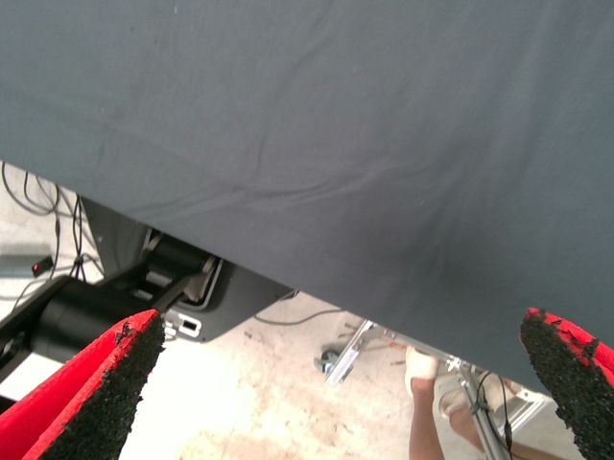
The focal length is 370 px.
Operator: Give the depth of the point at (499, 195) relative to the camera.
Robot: The point at (499, 195) is at a depth of 28.0 centimeters.
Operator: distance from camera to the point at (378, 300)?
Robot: The point at (378, 300) appears at a camera distance of 31.8 centimeters.
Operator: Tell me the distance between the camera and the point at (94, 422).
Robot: Looking through the camera, the point at (94, 422) is about 6.7 centimeters away.
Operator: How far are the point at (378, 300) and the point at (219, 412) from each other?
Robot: The segment joining the point at (378, 300) and the point at (219, 412) has a length of 159.7 centimeters.
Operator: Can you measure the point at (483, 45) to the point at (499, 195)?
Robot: The distance of the point at (483, 45) from the point at (499, 195) is about 10.8 centimeters.
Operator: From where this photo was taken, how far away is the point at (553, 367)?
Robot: As far as I can tell, the point at (553, 367) is 8.5 centimeters from the camera.
